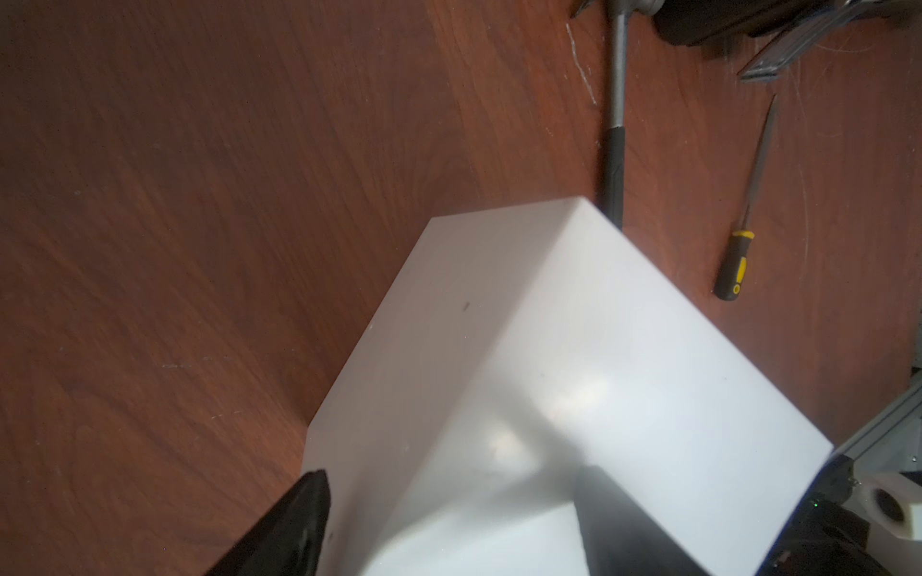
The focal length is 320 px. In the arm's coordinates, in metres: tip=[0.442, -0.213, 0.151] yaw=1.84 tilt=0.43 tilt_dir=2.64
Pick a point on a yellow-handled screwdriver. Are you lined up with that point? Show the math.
Yellow-handled screwdriver: pixel (731, 274)
Going straight down, the gripper lands at: (455, 474)
Offset right in the picture: about 0.313 m
Offset up in the picture: about 0.028 m
Picture right, in the arm's axes = (cos(yaw), sin(yaw)) = (cos(1.84), sin(1.84)) = (-0.266, 0.964)
Picture up, in the arm's axes = (-sin(yaw), cos(yaw)) = (-0.964, -0.266)
Move = offset right * picture right + offset up * picture up = 0.313 * (-0.266, 0.964) + 0.028 * (-0.964, -0.266) = (-0.110, 0.294) m
Target = tip + move = (0.442, -0.213) + (-0.110, 0.294) = (0.332, 0.081) m
Length of the move = sqrt((-0.110)^2 + 0.294^2) = 0.314 m
Lined up (within 0.02 m)? 0.314 >= 0.02, so no
